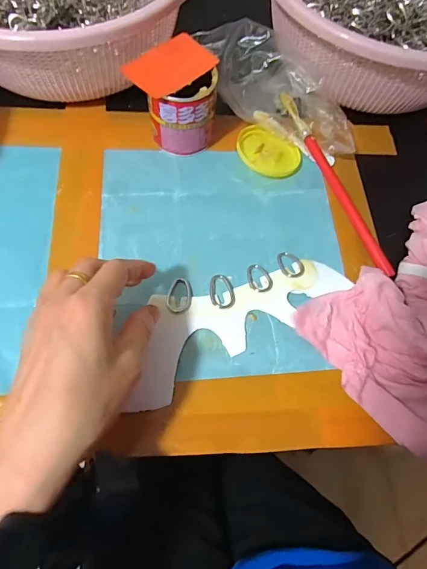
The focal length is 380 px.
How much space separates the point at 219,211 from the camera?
36.6 centimetres

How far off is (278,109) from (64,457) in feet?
1.283

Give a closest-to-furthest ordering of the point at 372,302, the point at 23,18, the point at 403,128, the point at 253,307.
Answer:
the point at 372,302
the point at 253,307
the point at 23,18
the point at 403,128

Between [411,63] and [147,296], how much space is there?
1.069 feet

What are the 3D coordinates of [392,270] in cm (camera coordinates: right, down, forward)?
(16.1, -1.2, 34.2)

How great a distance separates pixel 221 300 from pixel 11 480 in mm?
196

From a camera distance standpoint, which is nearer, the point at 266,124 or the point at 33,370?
the point at 33,370

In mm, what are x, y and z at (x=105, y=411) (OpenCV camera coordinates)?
(-57, 67, 201)

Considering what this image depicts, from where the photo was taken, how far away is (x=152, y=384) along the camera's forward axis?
292 millimetres

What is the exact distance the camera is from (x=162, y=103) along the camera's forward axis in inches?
13.26

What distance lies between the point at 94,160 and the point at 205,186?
0.382 feet

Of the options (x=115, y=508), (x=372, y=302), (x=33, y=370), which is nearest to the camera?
(x=33, y=370)

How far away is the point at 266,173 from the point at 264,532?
0.394 metres

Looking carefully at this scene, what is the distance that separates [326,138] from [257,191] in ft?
0.309

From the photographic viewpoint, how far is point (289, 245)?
357mm

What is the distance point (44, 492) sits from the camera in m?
0.181

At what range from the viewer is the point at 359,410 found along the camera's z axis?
29.8cm

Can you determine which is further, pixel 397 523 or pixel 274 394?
pixel 397 523

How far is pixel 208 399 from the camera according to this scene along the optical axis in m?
0.293

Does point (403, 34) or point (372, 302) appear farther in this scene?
point (403, 34)

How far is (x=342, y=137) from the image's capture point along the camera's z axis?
0.386m

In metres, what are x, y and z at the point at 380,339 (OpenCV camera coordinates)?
(0.136, 0.044, 0.309)

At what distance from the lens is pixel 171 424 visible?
285mm
